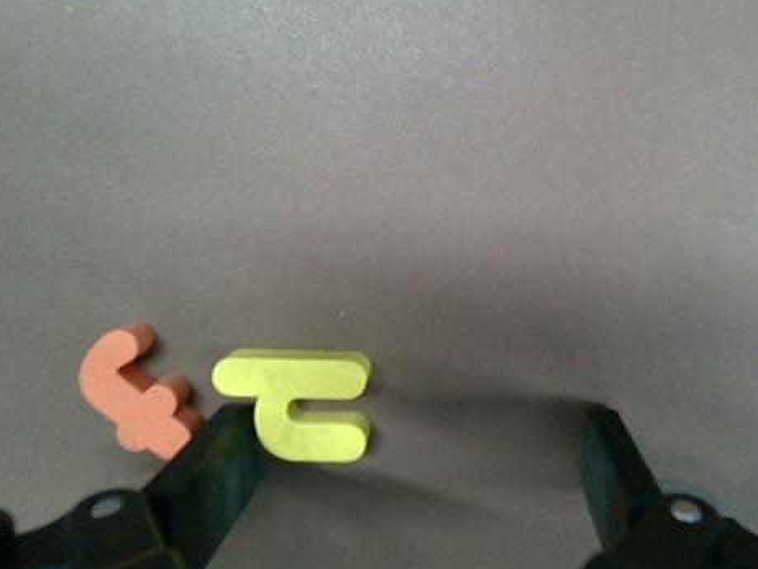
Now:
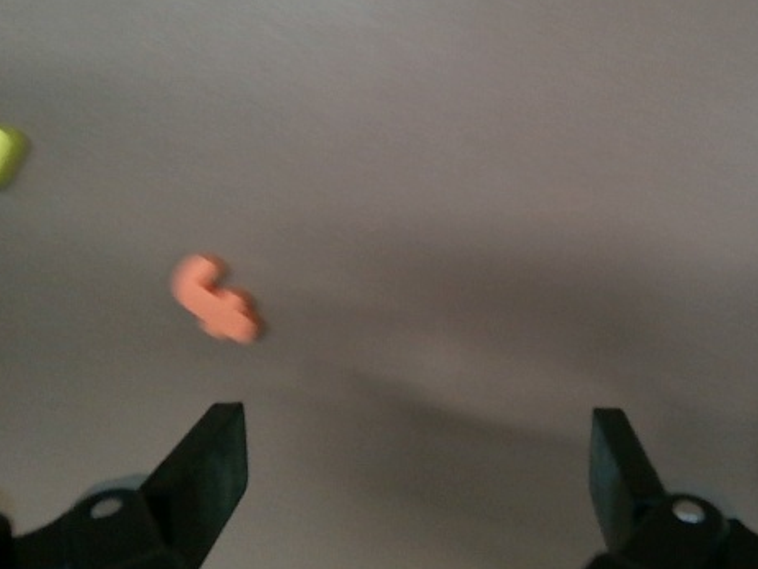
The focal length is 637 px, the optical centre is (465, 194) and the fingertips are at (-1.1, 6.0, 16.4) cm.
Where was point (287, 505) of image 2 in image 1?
out of view
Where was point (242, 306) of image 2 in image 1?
[173, 402]
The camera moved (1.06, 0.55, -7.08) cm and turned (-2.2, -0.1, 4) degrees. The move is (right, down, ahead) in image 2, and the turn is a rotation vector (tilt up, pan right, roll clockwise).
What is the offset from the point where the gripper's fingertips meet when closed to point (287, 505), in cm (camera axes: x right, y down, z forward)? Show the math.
Match in image 1: out of view, so can't triangulate
Estimated depth ≈ 22.8 cm
Right of the camera ≈ -6.4 cm
Down from the camera ≈ 11.3 cm
Offset = (right, down, depth) − fingertips = (-6.4, 11.3, 22.8) − (-1.1, 6.0, 16.4) = (-5.3, 5.3, 6.4) cm
Would the fingertips close on that exact spot? no
